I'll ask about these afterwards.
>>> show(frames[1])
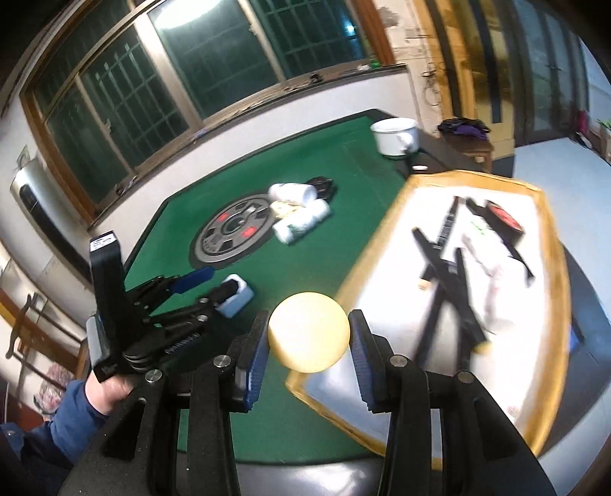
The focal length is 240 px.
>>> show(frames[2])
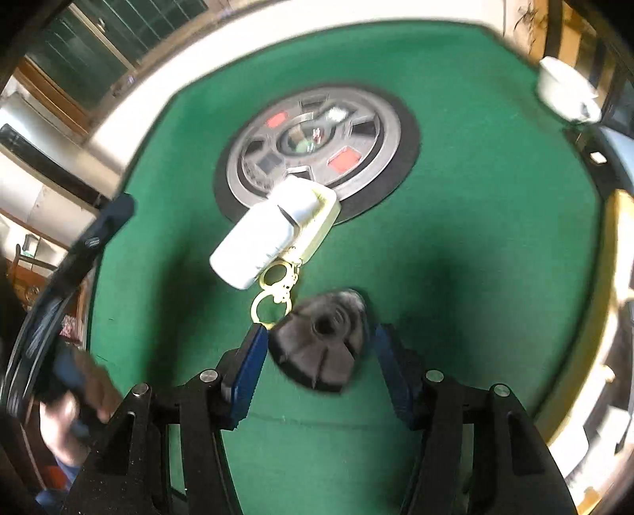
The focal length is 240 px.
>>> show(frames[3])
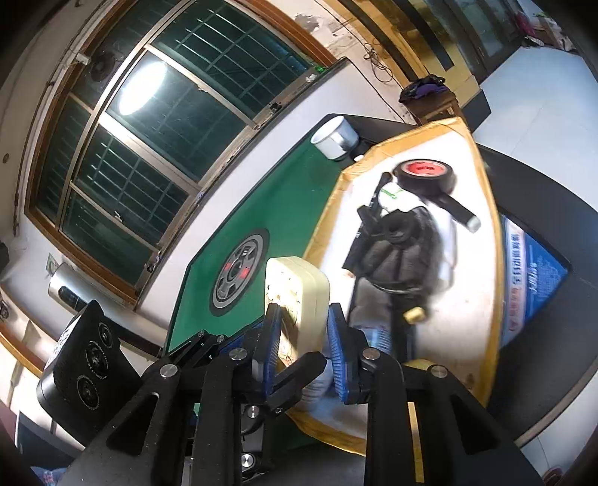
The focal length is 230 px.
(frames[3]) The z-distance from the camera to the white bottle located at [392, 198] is 20.4 centimetres.
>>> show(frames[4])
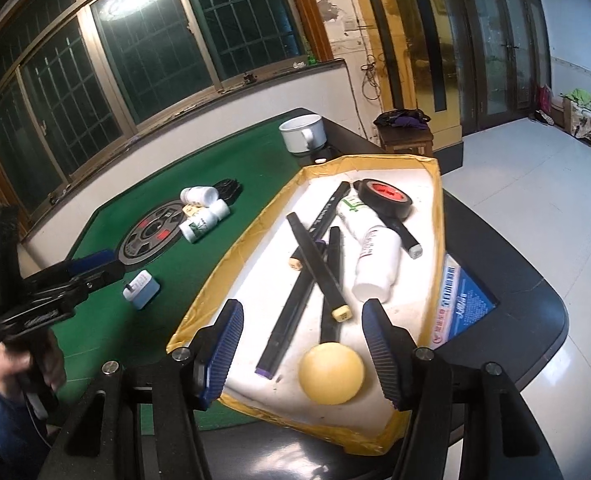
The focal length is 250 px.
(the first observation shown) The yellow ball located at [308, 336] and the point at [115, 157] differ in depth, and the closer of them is the yellow ball located at [308, 336].
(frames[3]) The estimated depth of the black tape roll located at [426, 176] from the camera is 18.0 centimetres.
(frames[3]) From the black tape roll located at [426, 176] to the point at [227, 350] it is 21.9 centimetres.
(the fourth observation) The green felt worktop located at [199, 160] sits 69.7 centimetres from the camera.
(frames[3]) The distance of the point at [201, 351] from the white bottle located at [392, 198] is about 21.3 centimetres.
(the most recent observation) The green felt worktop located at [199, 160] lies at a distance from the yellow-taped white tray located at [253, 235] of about 53.4 centimetres.
